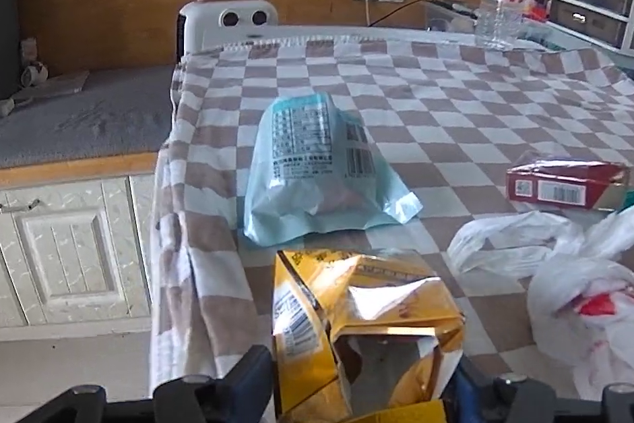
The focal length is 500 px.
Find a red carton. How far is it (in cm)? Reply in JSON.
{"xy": [541, 181], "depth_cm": 34.9}
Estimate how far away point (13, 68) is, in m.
1.13
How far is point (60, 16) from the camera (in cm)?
120.3
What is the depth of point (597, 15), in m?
1.20
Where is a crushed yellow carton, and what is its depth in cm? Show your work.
Location: (368, 333)
Endpoints: (274, 343), (462, 339)
Apparent size = √((462 − 274)² + (343 − 339)²) = 188 px
Actual size ≈ 5.3 cm
Distance from the camera = focal length × actual size ÷ apparent size = 500 × 5.3 ÷ 188 = 14.1 cm
